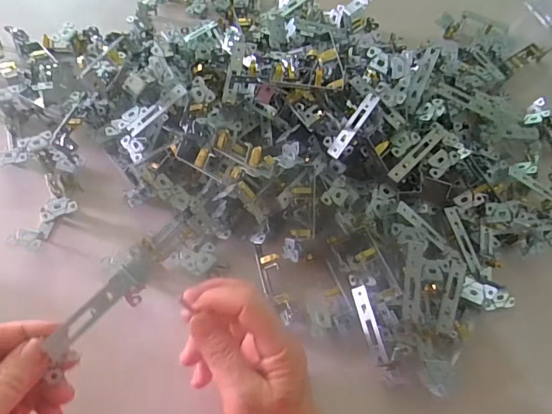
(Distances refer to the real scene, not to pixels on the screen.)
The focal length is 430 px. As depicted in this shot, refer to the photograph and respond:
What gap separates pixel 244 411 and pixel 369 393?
0.14 m

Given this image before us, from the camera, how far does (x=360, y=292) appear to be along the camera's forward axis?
0.38 meters

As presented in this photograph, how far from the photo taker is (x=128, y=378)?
1.171 feet

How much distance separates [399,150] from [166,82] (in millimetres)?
241

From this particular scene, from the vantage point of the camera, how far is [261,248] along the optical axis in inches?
16.54

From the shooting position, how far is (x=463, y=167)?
0.46 m

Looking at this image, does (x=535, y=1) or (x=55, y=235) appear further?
(x=535, y=1)

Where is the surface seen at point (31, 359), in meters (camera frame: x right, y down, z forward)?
(-0.158, 0.098, 0.274)

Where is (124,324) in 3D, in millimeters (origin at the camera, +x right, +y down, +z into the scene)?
(-132, 102, 370)

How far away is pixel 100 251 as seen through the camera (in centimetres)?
40.6

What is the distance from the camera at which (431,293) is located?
388 millimetres

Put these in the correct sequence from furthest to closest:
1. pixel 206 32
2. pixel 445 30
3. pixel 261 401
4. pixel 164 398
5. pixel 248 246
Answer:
pixel 445 30 → pixel 206 32 → pixel 248 246 → pixel 164 398 → pixel 261 401

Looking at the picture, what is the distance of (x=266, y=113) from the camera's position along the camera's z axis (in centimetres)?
44.9

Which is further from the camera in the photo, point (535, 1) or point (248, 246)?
point (535, 1)

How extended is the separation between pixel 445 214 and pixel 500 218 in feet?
0.17

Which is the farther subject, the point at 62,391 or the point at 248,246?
the point at 248,246

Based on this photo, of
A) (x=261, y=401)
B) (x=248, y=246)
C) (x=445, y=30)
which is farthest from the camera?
(x=445, y=30)

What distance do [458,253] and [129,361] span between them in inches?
12.64

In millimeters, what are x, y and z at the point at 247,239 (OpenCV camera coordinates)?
(-28, 32, 412)

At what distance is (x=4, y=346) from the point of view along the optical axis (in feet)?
0.91

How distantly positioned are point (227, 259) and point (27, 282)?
18.0 centimetres

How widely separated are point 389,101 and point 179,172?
226 millimetres

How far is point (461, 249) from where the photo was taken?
0.42m
